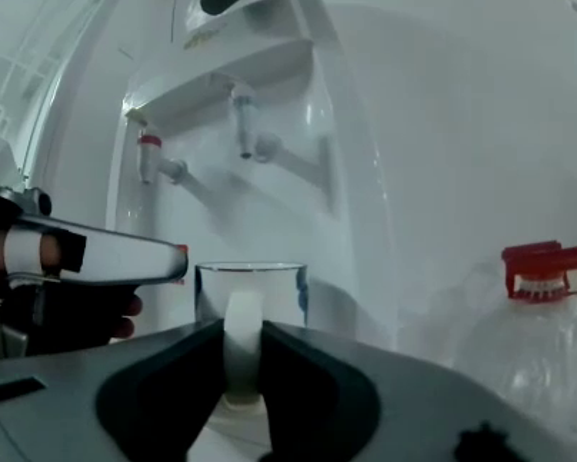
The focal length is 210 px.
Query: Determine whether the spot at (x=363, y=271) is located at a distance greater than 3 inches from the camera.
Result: yes
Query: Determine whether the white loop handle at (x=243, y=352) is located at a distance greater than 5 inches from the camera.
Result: no
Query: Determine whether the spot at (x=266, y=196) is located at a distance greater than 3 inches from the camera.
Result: yes
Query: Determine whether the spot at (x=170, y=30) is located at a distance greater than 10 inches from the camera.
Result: yes
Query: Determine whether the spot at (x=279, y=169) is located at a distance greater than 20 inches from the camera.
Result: no
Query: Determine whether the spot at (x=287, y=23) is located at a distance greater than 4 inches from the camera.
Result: yes
